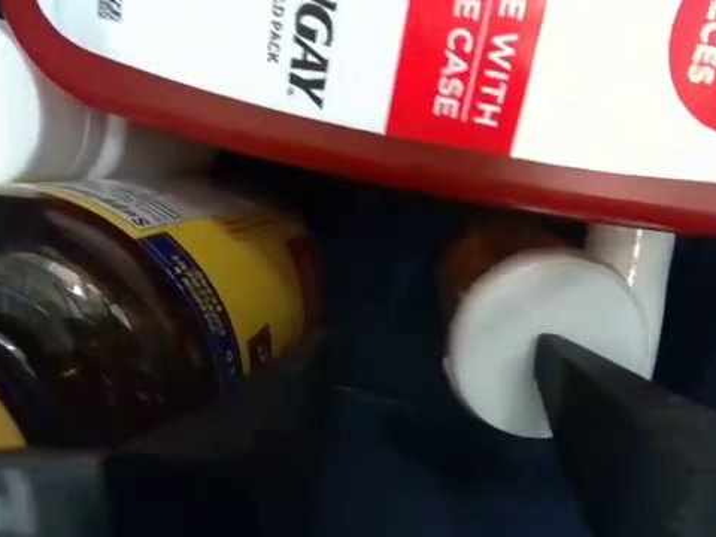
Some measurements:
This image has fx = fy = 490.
Which is closer to your fingertips, the white-capped bottle seen at (510, 351) or the amber yellow-capped bottle seen at (114, 299)?
Answer: the white-capped bottle
